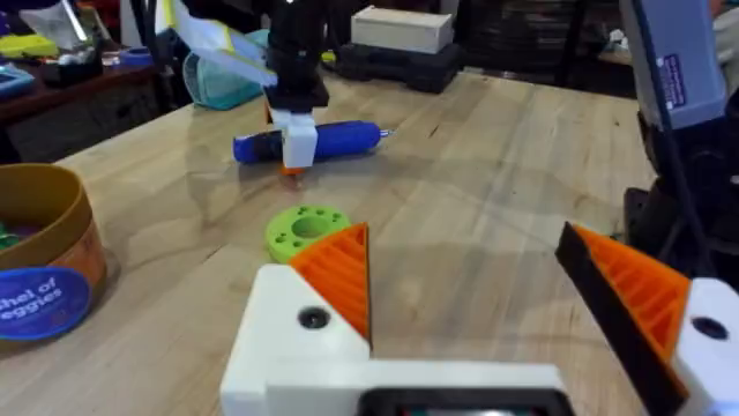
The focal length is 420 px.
sensor-to-green disc at (307,229) distance = 44.5 centimeters
camera depth of the bucket at (42,260) = 29.9 centimeters
further back: the screwdriver at (335,140) or the spot at (393,61) = the spot at (393,61)
camera distance the spot at (599,29) minus the spot at (64,30) = 29.3 centimeters
depth order the spot at (304,193) vs the spot at (587,59) - farther = the spot at (587,59)
the spot at (634,109) z distance from camera = 77.8 centimeters
